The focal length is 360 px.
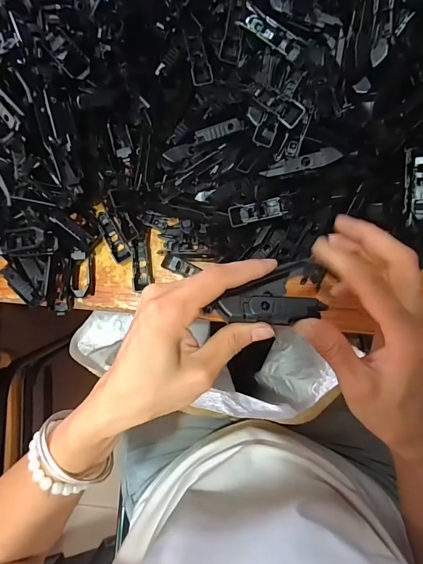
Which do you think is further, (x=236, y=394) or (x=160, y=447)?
(x=160, y=447)

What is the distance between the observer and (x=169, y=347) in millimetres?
201

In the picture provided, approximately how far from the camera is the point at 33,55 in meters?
0.31

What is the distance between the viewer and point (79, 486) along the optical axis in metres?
0.25

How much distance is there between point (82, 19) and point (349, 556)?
1.547ft

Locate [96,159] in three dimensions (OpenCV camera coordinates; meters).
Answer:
(-0.113, -0.121, 0.352)

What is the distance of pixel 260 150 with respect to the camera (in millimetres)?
325

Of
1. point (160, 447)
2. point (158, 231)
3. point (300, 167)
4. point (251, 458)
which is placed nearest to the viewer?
point (300, 167)

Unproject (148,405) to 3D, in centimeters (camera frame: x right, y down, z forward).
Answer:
(-3.7, 7.3, 21.0)

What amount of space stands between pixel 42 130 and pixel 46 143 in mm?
11

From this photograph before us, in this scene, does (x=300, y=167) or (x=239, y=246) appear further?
(x=239, y=246)

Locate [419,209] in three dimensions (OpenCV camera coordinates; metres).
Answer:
(0.182, -0.063, 0.313)

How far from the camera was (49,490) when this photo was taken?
0.24 metres

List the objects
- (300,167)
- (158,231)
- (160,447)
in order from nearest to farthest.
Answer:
(300,167), (158,231), (160,447)

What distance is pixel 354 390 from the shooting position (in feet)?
0.70

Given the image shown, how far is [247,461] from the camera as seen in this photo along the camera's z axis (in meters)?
0.32

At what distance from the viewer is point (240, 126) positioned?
326 millimetres

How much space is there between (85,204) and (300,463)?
13.42 inches

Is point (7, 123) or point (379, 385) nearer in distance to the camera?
point (379, 385)

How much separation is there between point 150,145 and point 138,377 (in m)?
0.23

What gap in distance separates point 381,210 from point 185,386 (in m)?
0.25

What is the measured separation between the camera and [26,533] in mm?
252

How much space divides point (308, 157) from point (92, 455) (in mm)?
273
